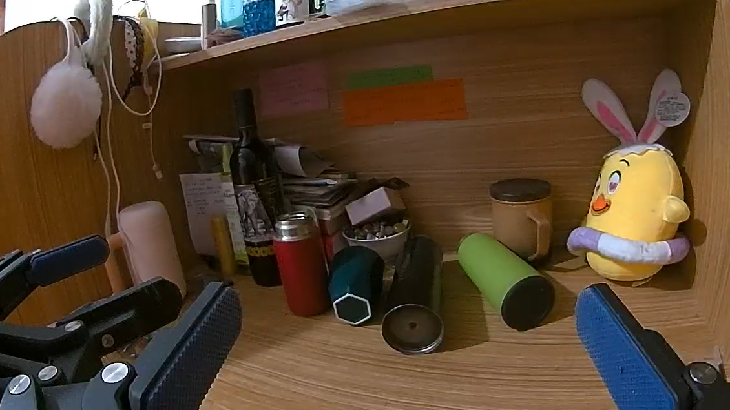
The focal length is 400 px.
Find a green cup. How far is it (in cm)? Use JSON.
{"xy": [523, 296], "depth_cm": 39.5}
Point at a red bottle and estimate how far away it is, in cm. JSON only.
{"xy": [297, 241], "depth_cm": 45.6}
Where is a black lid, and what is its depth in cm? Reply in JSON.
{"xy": [512, 188], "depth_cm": 55.1}
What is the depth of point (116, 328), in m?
0.103
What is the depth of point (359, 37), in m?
0.493
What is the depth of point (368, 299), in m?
0.440
